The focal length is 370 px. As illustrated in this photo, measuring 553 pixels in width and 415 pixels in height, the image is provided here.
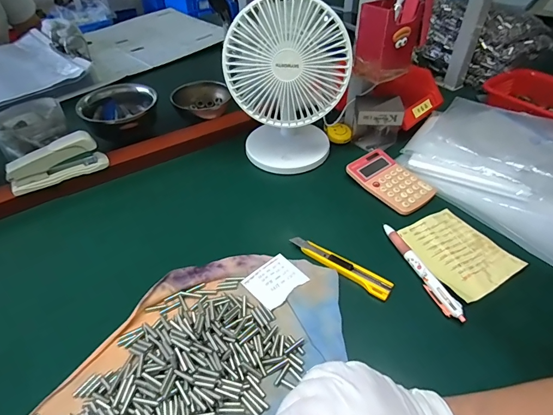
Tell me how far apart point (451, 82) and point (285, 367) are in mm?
692

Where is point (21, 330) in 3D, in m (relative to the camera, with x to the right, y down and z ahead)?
(-0.304, 0.145, 0.448)

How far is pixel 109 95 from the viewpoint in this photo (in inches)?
24.72

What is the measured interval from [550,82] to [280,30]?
54.6 centimetres

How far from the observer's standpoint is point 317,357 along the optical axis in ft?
1.172

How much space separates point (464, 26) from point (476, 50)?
0.053m

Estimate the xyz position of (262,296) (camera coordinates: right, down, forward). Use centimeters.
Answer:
(-1.5, 9.7, 40.8)

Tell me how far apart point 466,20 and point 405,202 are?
1.523 feet

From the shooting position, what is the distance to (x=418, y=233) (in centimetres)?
47.3

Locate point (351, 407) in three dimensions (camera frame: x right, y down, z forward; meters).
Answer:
(0.048, 0.126, 0.237)

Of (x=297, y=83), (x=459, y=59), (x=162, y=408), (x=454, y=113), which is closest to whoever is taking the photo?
(x=162, y=408)

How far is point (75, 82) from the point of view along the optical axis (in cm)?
75.9

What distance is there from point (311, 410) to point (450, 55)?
777 millimetres

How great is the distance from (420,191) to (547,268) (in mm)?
171

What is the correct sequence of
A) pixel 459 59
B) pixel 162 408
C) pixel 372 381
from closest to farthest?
pixel 372 381, pixel 162 408, pixel 459 59

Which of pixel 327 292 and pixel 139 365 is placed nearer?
pixel 139 365

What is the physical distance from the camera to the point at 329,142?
605 mm

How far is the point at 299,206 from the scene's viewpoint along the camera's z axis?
1.945 feet

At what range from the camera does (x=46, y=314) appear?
469mm

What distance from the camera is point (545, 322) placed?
0.388 m

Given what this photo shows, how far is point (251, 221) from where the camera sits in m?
0.609

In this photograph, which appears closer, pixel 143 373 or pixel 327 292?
pixel 143 373

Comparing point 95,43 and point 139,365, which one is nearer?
point 139,365
